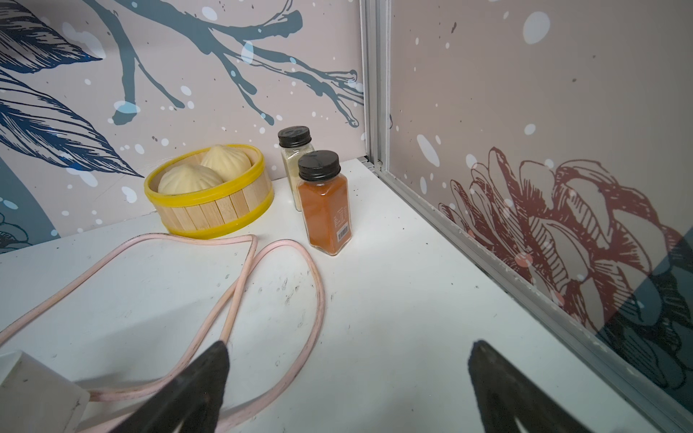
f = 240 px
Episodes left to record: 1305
(1) Tell me the distance from the viewpoint to the spot at pixel (x=406, y=98). (in centimetres) Return JSON.
Solution: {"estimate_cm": 41.9}
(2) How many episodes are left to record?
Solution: There are 1305 episodes left to record.
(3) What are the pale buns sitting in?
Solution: A round steamer basket.
(4) i need the depth for the spot at pixel (x=583, y=123)
(in centimetres) Return JSON.
Solution: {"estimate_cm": 20.9}
(5) Is the yellow steamer basket @ (x=213, y=214) less than 17 cm out from the lens? Return JSON.
Solution: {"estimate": false}
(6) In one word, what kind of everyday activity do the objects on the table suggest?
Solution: Cooking
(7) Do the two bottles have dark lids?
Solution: Yes, both do.
